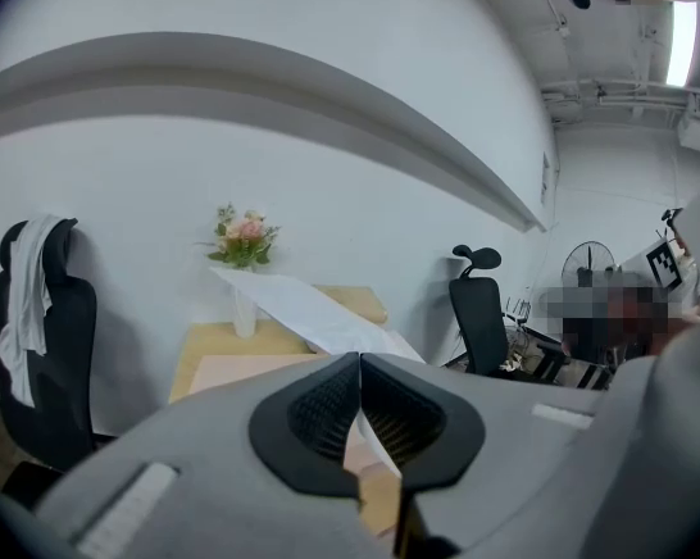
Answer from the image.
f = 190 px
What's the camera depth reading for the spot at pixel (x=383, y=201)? 71.8 cm.
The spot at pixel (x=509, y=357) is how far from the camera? 98.9 cm.
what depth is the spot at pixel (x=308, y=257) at 64.7 cm.
